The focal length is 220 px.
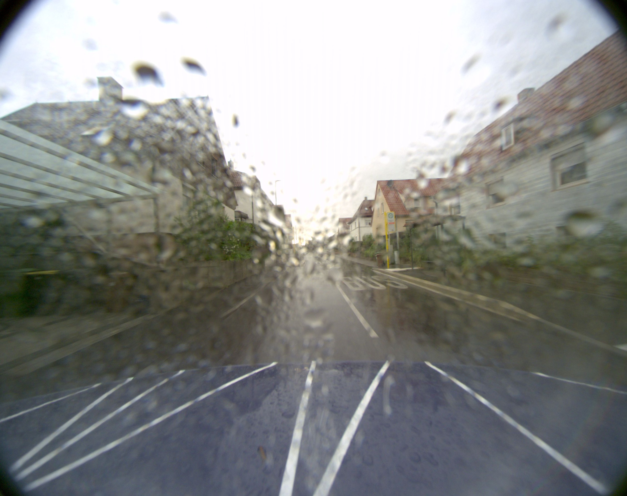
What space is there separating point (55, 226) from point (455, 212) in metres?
18.7

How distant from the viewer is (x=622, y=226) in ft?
20.0

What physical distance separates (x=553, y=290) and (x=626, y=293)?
4.73ft

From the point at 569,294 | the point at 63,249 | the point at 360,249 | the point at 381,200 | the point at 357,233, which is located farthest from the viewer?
the point at 357,233

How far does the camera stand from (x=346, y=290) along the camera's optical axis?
8.57 meters

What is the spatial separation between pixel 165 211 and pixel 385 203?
2227cm

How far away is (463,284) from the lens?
884cm

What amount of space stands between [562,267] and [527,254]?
1326 millimetres

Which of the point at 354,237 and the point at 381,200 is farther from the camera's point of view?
the point at 354,237

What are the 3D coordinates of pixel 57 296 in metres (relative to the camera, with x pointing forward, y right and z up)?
(4.99, -5.83, -1.05)

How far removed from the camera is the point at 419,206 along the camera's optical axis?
933 inches

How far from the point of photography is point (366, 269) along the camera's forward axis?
2863 centimetres

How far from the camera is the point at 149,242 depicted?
27.1 feet

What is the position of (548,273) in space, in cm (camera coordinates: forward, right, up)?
(634, 671, -66)

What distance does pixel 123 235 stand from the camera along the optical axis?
8.17 metres

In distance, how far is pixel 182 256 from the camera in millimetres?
9810

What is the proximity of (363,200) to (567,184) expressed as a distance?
3883cm

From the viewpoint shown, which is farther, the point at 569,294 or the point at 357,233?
the point at 357,233

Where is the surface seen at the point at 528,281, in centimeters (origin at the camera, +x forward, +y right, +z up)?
(680, 660, -96)

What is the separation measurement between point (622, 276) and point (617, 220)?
99.5 inches

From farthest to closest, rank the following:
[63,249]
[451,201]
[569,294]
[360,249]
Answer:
[360,249]
[451,201]
[63,249]
[569,294]

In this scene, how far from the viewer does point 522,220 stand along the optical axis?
8972mm

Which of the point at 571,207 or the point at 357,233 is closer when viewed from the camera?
the point at 571,207
